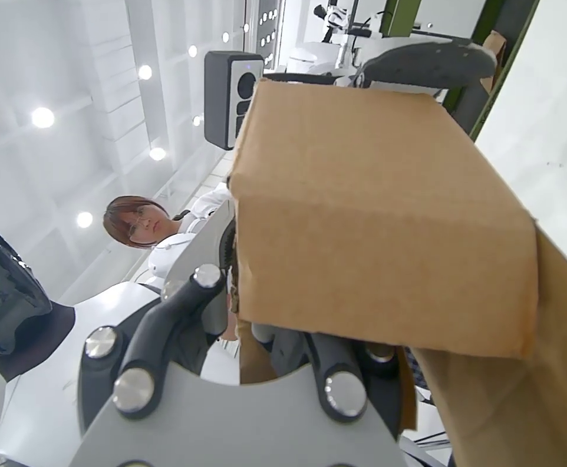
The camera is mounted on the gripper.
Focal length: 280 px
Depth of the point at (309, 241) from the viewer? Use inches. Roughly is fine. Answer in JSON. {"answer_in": 3}
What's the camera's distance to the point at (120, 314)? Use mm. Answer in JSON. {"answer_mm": 412}
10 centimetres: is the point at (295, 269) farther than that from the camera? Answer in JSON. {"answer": false}
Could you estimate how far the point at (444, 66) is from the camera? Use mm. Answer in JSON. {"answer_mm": 119}
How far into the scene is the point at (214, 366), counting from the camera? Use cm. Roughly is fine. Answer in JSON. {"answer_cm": 43}
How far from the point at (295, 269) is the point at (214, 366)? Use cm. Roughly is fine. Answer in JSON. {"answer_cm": 42}
